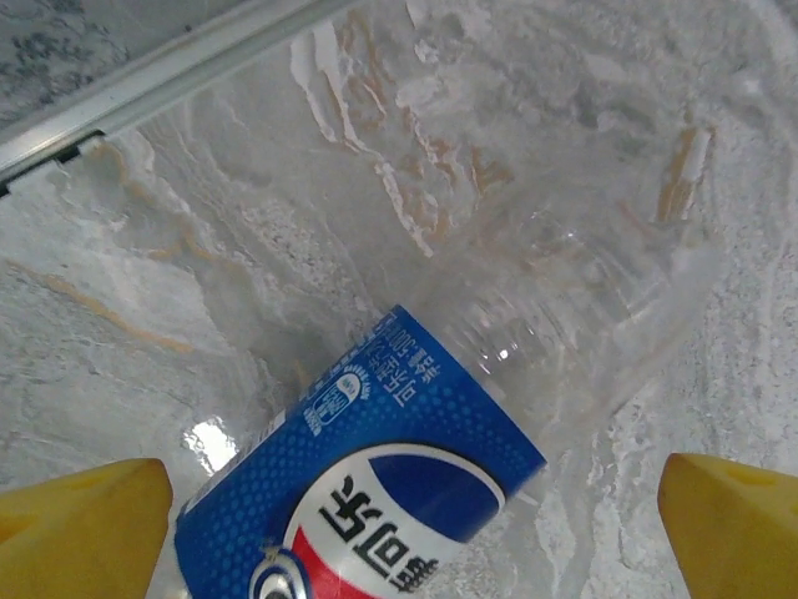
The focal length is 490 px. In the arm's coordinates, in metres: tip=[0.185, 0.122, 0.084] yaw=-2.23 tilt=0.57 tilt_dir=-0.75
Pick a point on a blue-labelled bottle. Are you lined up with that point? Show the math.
Blue-labelled bottle: pixel (412, 488)
Where the gripper would land: (411, 483)
Offset right in the picture ≈ 0.000 m
Offset up in the picture ≈ 0.000 m
Picture right, in the arm's axes = (cos(yaw), sin(yaw)) = (cos(-2.23), sin(-2.23)) = (-0.612, -0.790)
Picture up, in the arm's axes = (-sin(yaw), cos(yaw)) = (0.790, -0.612)
Move = offset right × picture right + offset up × picture up = 0.000 × (-0.612, -0.790) + 0.000 × (0.790, -0.612) = (0.000, 0.000) m
Target = tip + move = (0.185, 0.122) + (0.000, 0.000) = (0.185, 0.122) m
Length of the move = √(0.000² + 0.000²) = 0.000 m
Lined up (within 0.02 m)? 0.000 < 0.02, so yes
